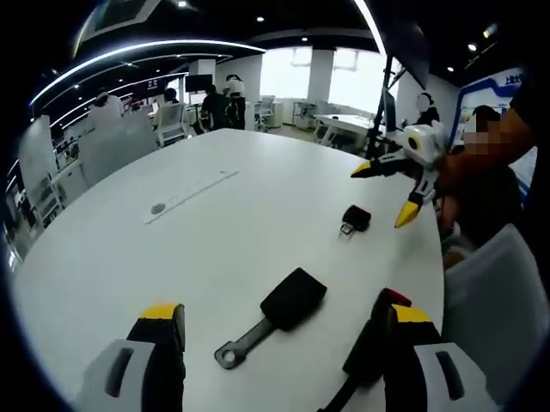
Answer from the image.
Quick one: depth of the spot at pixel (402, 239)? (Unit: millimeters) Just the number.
322
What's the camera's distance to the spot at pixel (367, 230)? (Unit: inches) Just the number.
13.4
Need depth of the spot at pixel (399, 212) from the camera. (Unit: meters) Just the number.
0.400
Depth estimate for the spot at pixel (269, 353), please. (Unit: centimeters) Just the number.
16.9
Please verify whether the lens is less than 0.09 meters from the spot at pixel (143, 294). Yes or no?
no
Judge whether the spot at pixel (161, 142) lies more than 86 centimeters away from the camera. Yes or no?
yes
